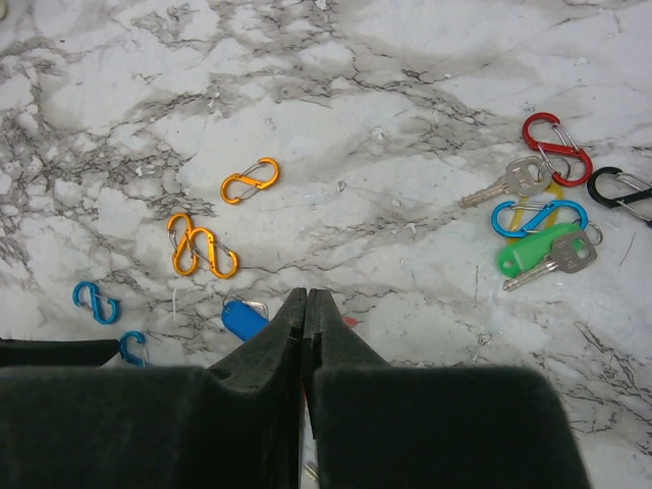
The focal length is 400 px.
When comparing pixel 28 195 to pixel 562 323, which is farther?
pixel 28 195

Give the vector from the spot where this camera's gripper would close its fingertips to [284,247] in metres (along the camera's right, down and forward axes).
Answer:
(-0.025, -0.018, 0.143)

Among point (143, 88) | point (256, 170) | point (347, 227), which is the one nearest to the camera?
point (347, 227)

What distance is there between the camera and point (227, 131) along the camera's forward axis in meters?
0.322

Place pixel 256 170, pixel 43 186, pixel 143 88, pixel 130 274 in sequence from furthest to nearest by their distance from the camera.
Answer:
pixel 43 186, pixel 143 88, pixel 130 274, pixel 256 170

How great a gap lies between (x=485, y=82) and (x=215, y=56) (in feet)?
0.718

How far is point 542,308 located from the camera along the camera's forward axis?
234mm

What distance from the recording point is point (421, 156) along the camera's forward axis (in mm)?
270

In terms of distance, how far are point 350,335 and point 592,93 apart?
242mm

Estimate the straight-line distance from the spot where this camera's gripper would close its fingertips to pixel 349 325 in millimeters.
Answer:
126

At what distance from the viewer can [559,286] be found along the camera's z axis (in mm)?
233

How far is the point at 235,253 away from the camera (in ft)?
0.996

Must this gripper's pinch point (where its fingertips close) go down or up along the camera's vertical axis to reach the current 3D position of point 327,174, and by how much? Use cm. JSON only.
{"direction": "up", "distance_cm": 7.0}

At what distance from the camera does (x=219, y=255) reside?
30.8cm

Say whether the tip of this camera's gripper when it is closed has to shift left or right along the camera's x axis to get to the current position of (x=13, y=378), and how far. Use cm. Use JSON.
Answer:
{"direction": "left", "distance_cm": 2.0}

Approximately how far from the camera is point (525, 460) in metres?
0.030

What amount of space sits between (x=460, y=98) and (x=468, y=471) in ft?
0.904

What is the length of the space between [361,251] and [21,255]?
331mm

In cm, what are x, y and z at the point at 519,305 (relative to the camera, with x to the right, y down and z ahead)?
(11.4, 3.5, 23.8)

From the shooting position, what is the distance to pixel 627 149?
0.232m

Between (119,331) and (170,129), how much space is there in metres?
0.174

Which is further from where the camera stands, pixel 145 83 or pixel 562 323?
pixel 145 83

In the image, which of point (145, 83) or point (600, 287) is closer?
point (600, 287)

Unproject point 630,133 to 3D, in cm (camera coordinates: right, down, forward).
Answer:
(17.7, -6.6, 23.2)

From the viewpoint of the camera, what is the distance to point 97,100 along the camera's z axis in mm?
374

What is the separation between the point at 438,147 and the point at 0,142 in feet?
1.438

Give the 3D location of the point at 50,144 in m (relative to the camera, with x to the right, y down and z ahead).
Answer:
(-0.270, -0.100, 0.386)
